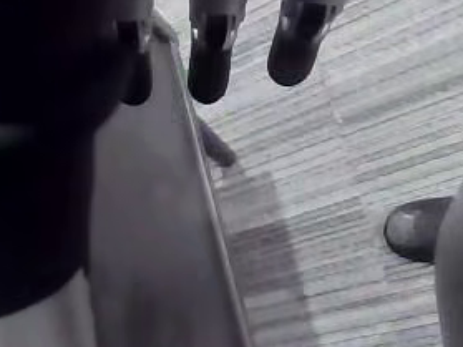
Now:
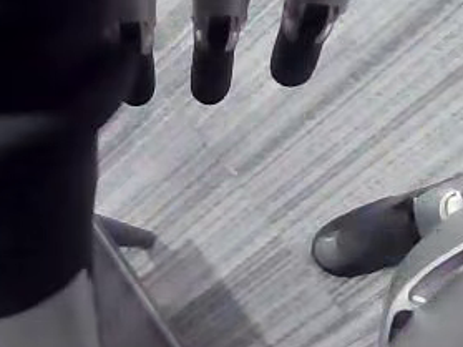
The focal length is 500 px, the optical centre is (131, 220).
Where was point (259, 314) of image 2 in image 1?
[307, 264]
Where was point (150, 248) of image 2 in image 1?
[227, 167]
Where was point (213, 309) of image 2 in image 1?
[265, 244]
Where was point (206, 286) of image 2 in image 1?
[267, 220]
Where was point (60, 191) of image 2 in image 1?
on the gripper
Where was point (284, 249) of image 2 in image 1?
[358, 212]
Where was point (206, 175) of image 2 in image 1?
[311, 114]
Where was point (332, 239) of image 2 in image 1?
[411, 218]
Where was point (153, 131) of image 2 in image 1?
hidden
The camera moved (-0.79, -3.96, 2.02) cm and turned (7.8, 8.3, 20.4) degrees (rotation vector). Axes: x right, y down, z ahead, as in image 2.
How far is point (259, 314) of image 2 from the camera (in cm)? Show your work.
Match in image 1: (307, 264)
Lens distortion: small
With the camera's turn undone = (307, 264) rotated by (-7.8, -8.3, -20.4) degrees = (248, 279)
Disparity in y = 279 − 314 = -35 px
Pixels from centre = 279 − 220 = 59 px
Depth = (focal length × move down − pixels from centre × move ahead) / disparity = (500 × (-3.96) − 59 × 2.02) / (-35) = (-1980 − 119.18) / (-35) = -2099.18 / (-35) = 60.0 cm
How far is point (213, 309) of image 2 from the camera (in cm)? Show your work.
Match in image 1: (265, 244)
Lens distortion: small
With the camera's turn undone = (265, 244) rotated by (-7.8, -8.3, -20.4) degrees = (204, 275)
Disparity in y = 275 − 309 = -34 px
Pixels from centre = 275 − 220 = 55 px
Depth = (focal length × move down − pixels from centre × move ahead) / disparity = (500 × (-3.96) − 55 × 2.02) / (-34) = (-1980 − 111.1) / (-34) = -2091.1 / (-34) = 61.5 cm
